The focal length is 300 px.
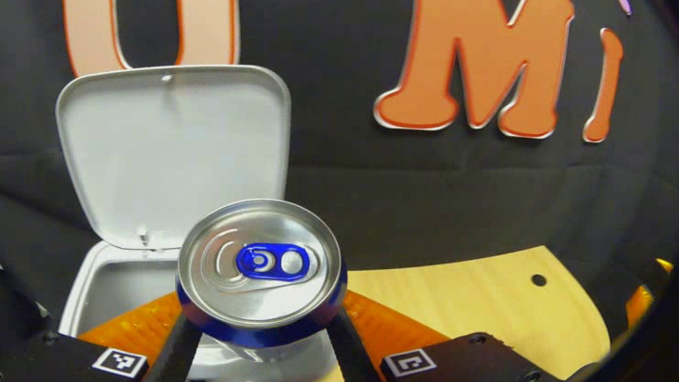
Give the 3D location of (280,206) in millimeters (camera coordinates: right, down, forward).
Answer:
(-22, 7, 109)

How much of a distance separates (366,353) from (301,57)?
0.301 m

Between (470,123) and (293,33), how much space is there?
26.1 centimetres

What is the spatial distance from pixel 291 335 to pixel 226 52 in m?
0.299

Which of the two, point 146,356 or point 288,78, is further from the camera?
point 288,78

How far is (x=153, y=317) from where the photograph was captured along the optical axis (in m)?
0.096

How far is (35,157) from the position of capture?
10.77 inches

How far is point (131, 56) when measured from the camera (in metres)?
0.240

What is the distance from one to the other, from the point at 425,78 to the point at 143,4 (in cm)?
34.7

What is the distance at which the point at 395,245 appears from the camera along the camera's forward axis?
17.98 inches

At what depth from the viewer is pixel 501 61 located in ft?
1.019

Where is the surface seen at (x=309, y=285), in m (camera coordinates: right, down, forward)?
(-0.009, 0.039, 0.102)

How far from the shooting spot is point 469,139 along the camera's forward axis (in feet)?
1.233

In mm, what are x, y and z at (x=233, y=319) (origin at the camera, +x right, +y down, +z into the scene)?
(-33, 53, 89)

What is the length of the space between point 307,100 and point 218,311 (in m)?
0.277

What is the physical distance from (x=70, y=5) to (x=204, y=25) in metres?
0.206

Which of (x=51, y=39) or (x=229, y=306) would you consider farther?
(x=51, y=39)

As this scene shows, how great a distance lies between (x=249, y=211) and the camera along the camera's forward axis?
0.105 metres

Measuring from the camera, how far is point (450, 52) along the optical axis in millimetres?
299

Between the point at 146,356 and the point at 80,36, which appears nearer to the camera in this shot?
the point at 146,356

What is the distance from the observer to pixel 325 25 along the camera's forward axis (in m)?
0.265
